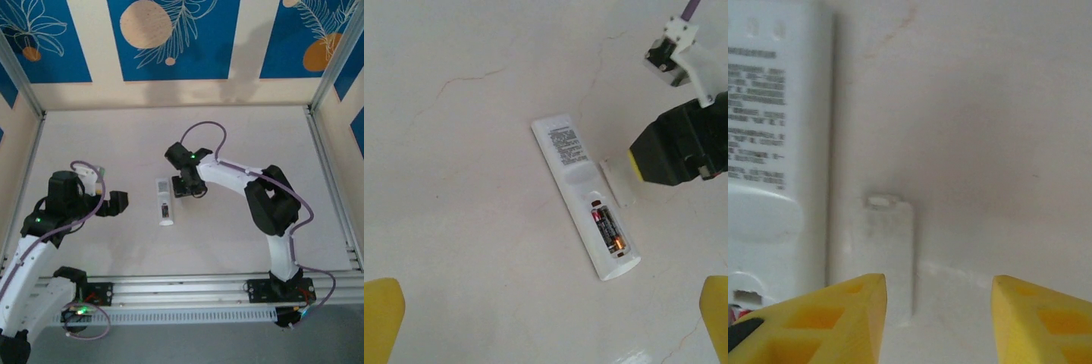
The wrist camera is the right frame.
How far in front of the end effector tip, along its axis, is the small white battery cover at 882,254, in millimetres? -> 29 mm.
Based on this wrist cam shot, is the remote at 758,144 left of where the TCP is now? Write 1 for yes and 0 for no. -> 1
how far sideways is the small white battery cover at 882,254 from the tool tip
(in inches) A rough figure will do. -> 1 in left.
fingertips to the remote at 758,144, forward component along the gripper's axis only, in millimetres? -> 25 mm.
